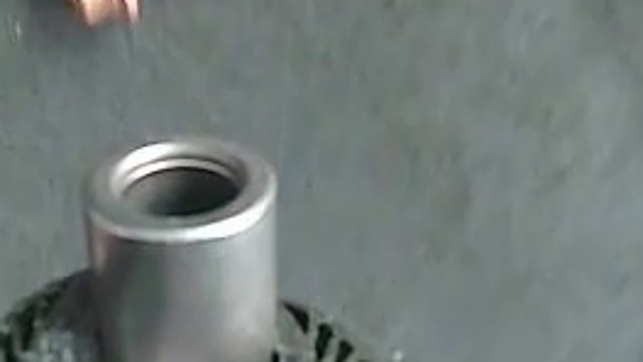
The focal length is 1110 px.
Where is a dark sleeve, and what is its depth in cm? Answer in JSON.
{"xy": [182, 282], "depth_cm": 10.6}
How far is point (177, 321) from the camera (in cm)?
10.9
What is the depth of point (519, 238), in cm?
25.2
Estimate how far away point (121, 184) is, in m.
0.114
